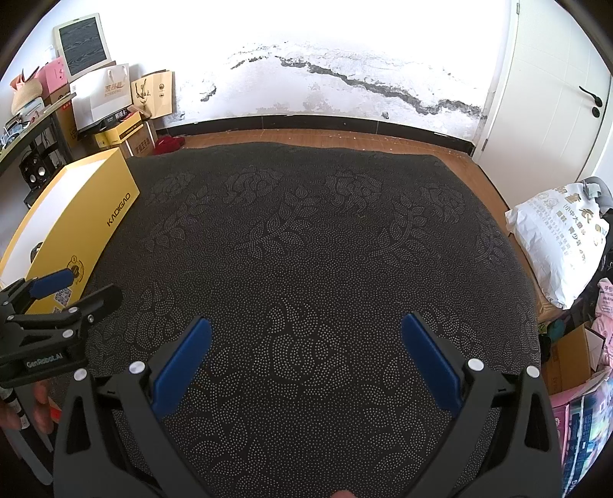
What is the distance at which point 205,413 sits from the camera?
164mm

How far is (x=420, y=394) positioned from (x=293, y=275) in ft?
0.61

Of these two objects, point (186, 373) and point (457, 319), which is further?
point (457, 319)

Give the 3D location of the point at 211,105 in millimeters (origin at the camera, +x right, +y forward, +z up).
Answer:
(-674, 1315, 1013)

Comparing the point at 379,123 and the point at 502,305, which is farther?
the point at 379,123

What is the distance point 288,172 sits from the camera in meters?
0.38

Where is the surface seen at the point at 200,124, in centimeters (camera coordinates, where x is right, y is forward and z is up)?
(-79.4, 141.8, 92.9)

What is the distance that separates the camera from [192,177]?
1.230 ft

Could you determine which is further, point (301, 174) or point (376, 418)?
point (301, 174)

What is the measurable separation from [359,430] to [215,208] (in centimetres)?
33.1

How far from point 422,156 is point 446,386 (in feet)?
1.64

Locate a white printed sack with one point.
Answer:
(559, 233)

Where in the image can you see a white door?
(543,88)

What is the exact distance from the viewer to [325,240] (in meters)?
0.29

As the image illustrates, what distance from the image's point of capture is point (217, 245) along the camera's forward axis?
0.928 feet

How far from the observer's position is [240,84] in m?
1.21

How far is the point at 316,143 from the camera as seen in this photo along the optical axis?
1332mm

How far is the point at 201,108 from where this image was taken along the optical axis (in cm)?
132.2

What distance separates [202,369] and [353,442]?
0.515 feet
